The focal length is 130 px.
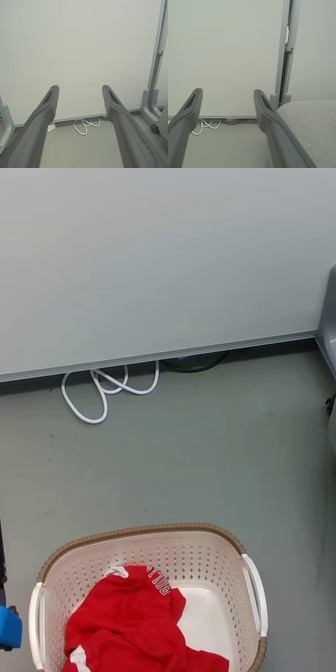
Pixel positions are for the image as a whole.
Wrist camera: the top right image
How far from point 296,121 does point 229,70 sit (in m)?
0.450

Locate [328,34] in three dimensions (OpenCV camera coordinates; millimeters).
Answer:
(370, -243, 702)

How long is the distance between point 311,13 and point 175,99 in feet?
2.888

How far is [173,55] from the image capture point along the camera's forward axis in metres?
0.661

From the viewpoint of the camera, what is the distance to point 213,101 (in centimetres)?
79.1

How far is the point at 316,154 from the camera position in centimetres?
29.9

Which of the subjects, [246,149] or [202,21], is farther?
[246,149]

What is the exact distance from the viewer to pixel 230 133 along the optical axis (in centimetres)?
81.0

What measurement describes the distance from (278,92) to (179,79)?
1.943ft

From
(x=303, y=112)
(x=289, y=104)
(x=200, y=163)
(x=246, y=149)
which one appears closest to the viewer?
(x=303, y=112)

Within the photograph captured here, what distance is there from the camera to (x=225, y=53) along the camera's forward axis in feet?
2.261

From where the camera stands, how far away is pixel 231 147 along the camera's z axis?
70.8 centimetres

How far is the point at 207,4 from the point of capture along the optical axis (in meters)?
0.594

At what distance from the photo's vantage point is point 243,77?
751 millimetres

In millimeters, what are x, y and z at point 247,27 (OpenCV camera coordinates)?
(-26, -281, 654)

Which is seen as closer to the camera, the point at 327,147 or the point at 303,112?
the point at 327,147

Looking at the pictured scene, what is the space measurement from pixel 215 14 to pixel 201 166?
74.6 cm

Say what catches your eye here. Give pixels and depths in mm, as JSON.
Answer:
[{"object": "seat", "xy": [315, 130], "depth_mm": 360}]
